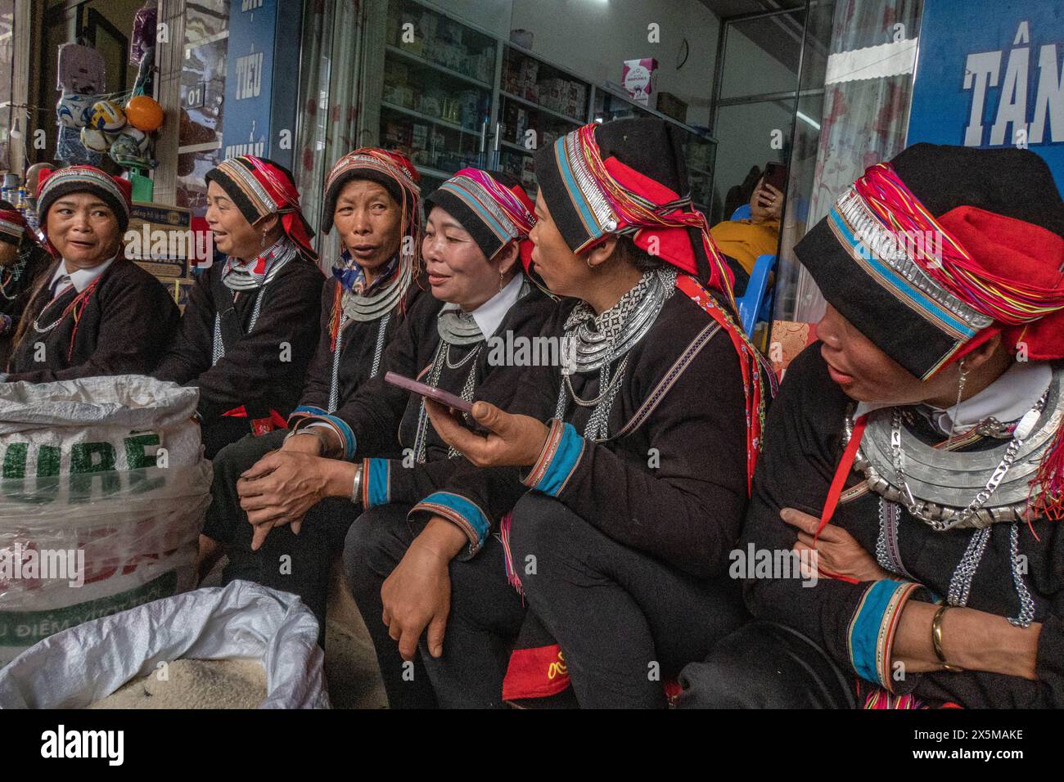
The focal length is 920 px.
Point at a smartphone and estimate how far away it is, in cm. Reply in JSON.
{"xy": [429, 392], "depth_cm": 132.5}
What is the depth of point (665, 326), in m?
1.487
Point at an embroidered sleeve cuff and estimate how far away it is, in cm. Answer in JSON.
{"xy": [879, 632], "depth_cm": 122.8}
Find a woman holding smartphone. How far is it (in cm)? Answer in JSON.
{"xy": [595, 456], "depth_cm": 137.3}
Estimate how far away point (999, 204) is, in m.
1.165
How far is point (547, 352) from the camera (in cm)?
172.7
